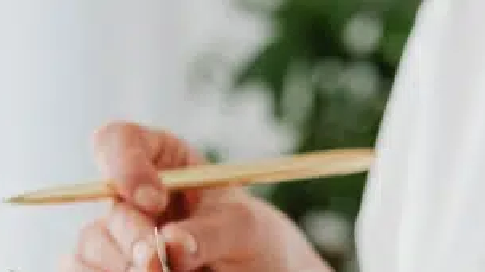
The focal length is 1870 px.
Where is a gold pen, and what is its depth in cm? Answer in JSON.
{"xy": [220, 175], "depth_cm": 74.2}
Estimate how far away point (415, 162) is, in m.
0.927
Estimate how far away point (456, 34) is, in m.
0.914
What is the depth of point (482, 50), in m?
0.908
